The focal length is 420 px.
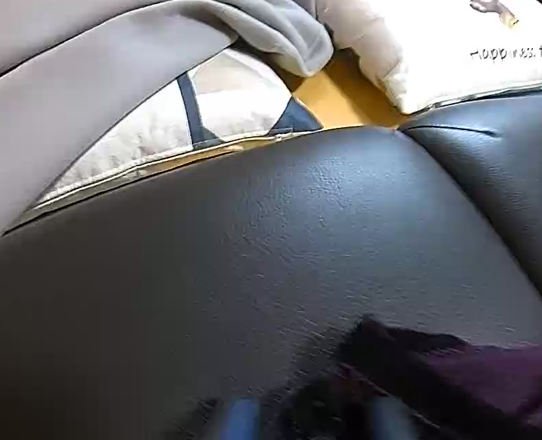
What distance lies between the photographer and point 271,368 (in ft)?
0.516

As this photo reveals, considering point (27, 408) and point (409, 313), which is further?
point (409, 313)

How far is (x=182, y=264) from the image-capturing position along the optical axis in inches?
7.46

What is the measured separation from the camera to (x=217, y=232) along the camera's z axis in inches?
7.91

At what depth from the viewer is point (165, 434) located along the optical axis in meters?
0.139

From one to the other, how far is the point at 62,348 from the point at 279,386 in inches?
3.63

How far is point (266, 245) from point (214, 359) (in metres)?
0.060

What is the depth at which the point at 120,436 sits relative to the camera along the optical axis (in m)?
0.137

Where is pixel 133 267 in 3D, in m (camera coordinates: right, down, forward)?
(-0.063, 0.020, 0.187)

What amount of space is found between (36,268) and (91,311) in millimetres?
41

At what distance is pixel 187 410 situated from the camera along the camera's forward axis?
0.478 feet

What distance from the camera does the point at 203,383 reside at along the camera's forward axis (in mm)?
153

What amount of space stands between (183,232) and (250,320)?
0.184 feet

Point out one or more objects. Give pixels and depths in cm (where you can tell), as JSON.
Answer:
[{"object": "grey hoodie", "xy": [44, 21]}, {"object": "white printed pillow", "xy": [443, 28]}, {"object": "black leather seat", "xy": [181, 262], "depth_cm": 19.0}, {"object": "dark purple garment", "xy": [525, 386]}]

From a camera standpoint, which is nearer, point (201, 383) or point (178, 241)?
point (201, 383)

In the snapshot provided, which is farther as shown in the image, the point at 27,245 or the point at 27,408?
the point at 27,245

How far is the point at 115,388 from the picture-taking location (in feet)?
0.491

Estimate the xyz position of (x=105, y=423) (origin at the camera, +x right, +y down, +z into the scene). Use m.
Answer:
(-0.065, 0.074, 0.140)
